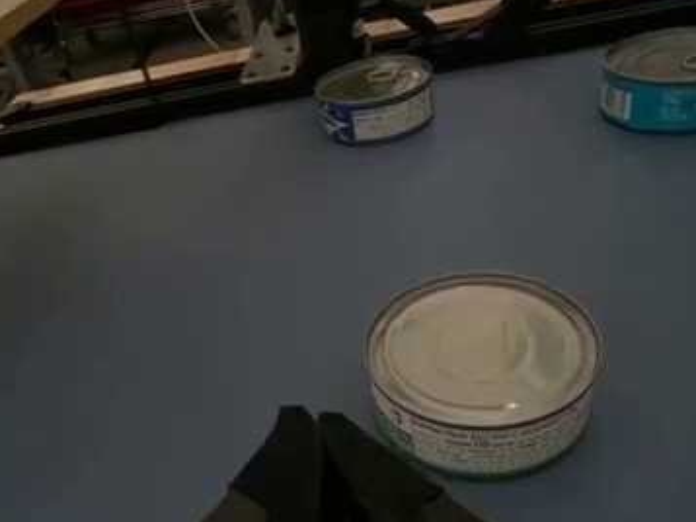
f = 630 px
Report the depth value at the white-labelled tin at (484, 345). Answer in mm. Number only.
237
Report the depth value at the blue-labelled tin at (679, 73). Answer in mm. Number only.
368
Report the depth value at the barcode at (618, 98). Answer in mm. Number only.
388
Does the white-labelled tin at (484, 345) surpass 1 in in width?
yes
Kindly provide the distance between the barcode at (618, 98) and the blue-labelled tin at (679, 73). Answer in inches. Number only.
1.3
